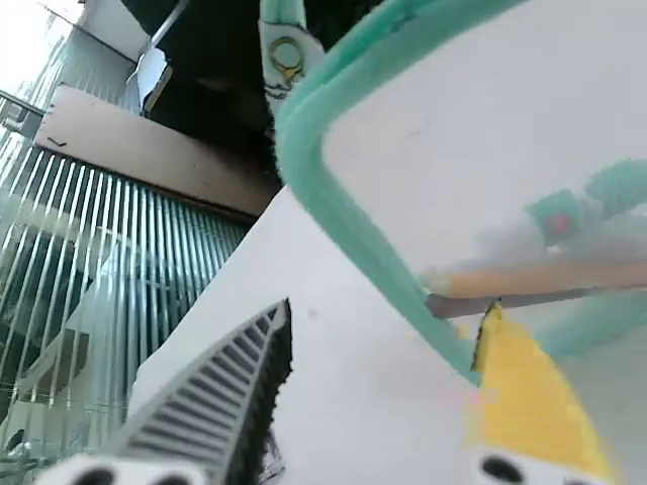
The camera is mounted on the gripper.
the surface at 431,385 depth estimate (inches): 12
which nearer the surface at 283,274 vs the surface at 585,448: surface at 585,448
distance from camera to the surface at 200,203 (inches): 46
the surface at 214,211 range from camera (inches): 47
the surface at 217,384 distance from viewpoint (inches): 4
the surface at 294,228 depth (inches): 21
